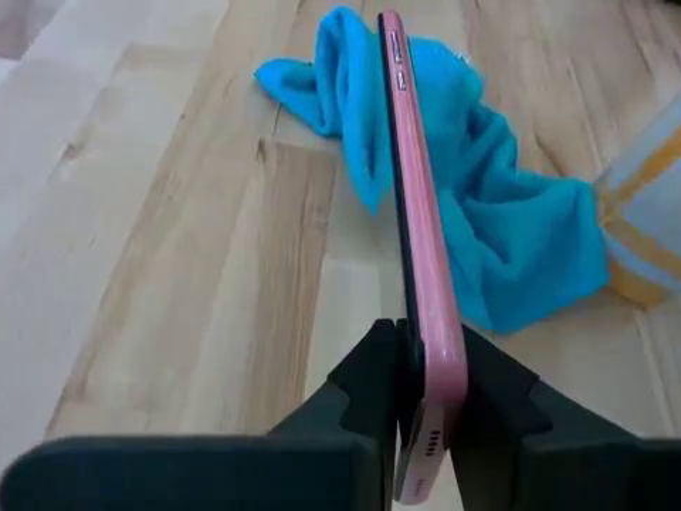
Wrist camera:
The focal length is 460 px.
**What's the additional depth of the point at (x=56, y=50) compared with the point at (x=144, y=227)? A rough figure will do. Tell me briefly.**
Just about 55 millimetres.

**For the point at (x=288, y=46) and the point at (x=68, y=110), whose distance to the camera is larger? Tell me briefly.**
I think the point at (x=288, y=46).

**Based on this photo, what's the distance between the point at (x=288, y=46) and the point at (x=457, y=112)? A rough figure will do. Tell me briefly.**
Close to 142 millimetres.

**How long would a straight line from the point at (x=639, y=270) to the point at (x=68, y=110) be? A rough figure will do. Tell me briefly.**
Somewhere around 330 millimetres.

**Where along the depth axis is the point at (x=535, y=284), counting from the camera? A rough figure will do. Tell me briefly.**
It's roughly 236 millimetres from the lens.

